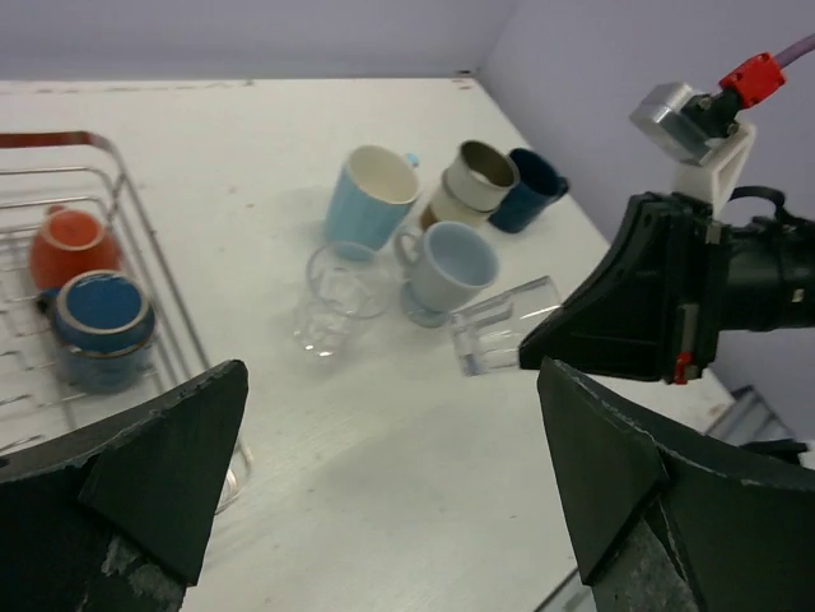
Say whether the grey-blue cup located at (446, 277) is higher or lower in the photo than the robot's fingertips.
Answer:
The grey-blue cup located at (446, 277) is higher in the photo.
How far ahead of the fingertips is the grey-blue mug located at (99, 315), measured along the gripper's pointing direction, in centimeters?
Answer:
Around 12.8 cm to go.
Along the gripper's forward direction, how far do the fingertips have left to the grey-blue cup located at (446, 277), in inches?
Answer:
10.5 in along the approach axis.
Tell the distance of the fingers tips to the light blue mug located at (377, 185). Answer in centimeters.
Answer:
My estimate: 40.9 cm.
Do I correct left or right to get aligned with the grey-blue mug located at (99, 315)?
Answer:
The grey-blue mug located at (99, 315)? left.
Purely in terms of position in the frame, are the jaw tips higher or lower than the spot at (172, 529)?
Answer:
The jaw tips are higher in the frame.
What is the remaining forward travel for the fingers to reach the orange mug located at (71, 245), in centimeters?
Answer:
About 19.3 cm, forward only.
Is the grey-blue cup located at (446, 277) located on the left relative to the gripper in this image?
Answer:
No
